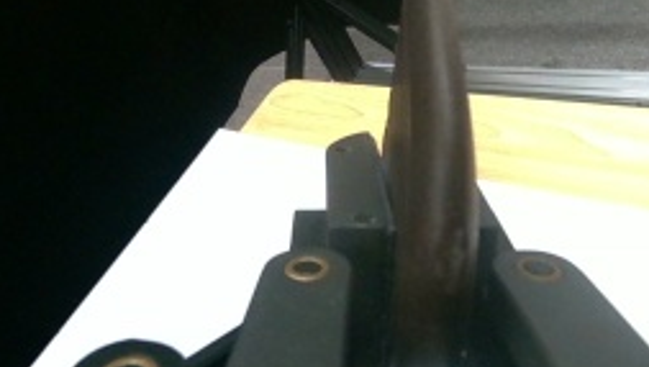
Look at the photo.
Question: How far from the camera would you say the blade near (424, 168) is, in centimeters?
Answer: around 7.4cm

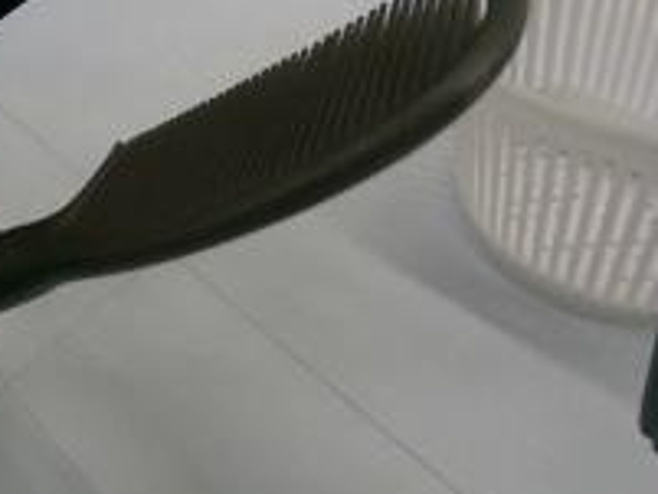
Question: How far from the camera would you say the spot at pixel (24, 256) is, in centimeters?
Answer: around 15.4cm

